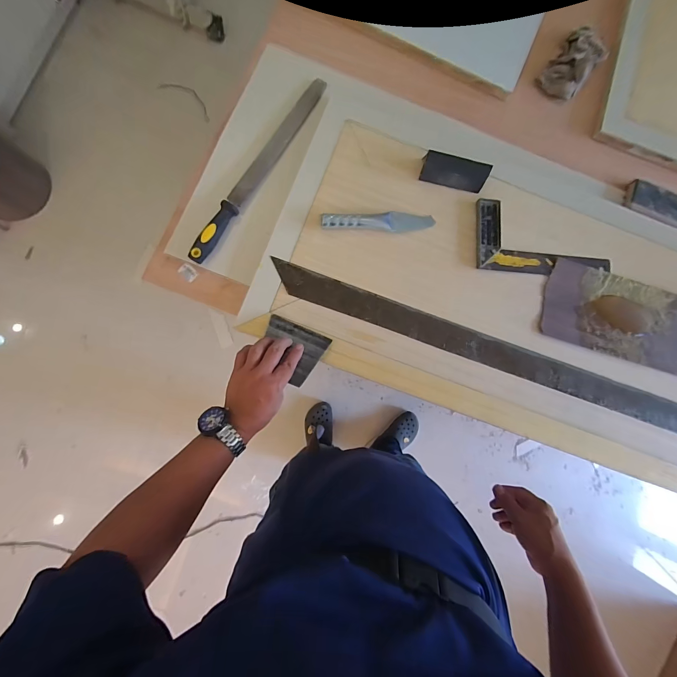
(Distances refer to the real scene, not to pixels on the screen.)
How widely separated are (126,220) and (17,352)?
0.919m

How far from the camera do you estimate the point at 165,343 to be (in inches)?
76.87

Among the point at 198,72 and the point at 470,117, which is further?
the point at 198,72

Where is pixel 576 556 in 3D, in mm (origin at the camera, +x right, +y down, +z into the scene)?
(1036, 950, 1373)

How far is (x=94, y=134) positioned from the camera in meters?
1.321

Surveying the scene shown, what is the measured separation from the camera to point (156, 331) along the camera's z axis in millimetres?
1866

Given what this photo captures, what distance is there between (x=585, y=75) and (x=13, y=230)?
1.901 meters

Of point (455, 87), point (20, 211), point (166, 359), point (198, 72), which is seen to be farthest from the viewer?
point (166, 359)

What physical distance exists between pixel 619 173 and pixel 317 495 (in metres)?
0.846

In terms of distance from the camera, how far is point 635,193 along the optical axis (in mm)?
621

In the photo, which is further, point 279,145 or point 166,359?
point 166,359

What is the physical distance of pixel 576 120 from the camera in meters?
0.642

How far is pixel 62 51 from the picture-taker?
51.69 inches

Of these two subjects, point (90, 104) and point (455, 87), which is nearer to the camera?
point (455, 87)

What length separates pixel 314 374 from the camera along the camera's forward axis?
1.300 m

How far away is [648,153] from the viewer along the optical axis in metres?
0.654

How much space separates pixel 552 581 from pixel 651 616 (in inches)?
57.06

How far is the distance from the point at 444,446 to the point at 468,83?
117.7 centimetres

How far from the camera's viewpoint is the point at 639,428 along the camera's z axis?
1.735 feet

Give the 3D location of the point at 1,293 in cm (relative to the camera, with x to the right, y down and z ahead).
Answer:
(-139.5, -18.8, 130.6)

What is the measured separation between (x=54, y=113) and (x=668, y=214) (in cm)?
206.0

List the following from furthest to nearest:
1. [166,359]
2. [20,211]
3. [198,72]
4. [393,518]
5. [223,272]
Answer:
[166,359] > [198,72] > [20,211] > [223,272] > [393,518]

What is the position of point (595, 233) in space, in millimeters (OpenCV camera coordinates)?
(511, -208, 628)
